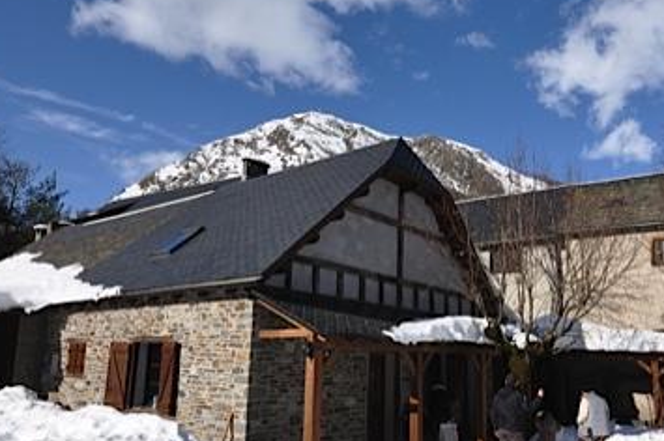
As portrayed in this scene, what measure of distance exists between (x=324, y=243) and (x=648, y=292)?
1095 centimetres

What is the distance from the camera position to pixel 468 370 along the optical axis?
13.5m

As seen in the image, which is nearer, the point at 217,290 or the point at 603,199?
the point at 217,290

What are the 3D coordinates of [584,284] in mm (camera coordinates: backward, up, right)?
(-11852, -1426, 5642)

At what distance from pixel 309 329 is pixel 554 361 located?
408 inches

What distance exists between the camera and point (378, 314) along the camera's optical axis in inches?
445

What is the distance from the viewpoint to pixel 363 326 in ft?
31.7

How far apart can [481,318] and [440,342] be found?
4.08 meters

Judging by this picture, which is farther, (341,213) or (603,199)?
(603,199)

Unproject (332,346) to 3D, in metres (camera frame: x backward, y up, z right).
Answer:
(-8.28, -1.87, 0.02)

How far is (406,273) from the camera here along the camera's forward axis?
1239 cm

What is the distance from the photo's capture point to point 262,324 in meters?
9.16

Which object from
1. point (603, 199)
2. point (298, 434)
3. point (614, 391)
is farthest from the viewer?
point (603, 199)

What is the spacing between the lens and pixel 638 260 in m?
16.0

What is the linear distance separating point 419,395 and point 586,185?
1333cm

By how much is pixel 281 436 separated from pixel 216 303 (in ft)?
7.95

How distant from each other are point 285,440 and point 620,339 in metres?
9.20

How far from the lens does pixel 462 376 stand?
1332 centimetres

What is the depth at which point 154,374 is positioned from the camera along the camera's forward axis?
10989 millimetres

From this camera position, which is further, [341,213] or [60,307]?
[60,307]

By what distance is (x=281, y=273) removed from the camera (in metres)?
9.76

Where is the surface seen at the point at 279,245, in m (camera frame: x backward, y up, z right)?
(-9.62, -0.45, -0.82)

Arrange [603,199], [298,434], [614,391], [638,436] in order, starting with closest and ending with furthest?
[298,434], [638,436], [614,391], [603,199]
